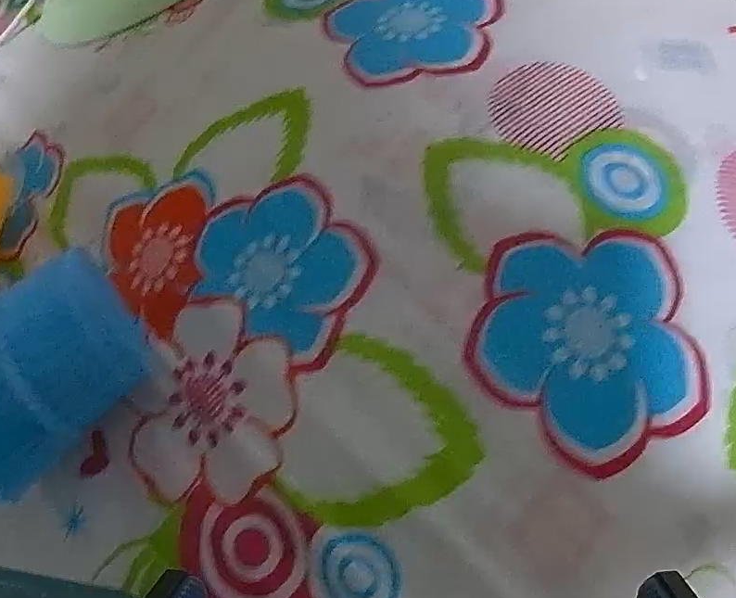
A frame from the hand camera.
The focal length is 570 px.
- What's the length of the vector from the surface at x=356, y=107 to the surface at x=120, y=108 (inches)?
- Roughly 5.1 inches.
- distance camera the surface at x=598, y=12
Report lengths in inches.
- Roughly 9.6 inches.
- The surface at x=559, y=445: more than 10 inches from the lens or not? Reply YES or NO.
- NO.
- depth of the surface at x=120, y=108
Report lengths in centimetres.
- Roughly 27.1 centimetres.
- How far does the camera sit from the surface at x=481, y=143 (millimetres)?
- Roughly 215 millimetres.
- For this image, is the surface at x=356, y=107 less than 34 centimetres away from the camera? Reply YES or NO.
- YES.
